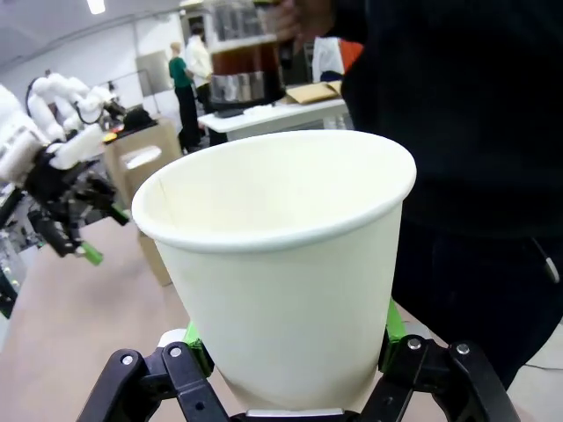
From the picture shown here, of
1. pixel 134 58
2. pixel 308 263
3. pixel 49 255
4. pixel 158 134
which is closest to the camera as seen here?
pixel 308 263

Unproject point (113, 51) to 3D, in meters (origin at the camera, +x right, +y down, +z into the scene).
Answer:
(-3.119, -3.070, 4.809)

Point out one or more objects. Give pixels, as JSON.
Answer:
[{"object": "pot", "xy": [241, 53]}]

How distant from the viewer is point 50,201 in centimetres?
36.0

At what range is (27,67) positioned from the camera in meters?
4.028

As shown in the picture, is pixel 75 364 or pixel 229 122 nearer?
pixel 75 364

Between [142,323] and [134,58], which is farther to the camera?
[134,58]

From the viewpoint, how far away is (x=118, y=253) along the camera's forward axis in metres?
0.593

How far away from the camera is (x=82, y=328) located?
0.412 metres

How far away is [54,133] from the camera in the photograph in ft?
5.126

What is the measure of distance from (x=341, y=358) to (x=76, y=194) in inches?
17.46

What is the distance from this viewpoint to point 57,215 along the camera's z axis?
0.365 m

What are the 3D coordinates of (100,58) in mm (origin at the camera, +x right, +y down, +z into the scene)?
(-3328, -2924, 4739)

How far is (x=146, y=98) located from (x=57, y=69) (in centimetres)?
190.4

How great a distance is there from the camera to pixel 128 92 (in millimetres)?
5215

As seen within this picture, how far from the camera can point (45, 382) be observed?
0.316 metres

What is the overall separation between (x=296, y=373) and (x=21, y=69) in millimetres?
6717

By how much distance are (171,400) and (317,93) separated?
166.1 centimetres
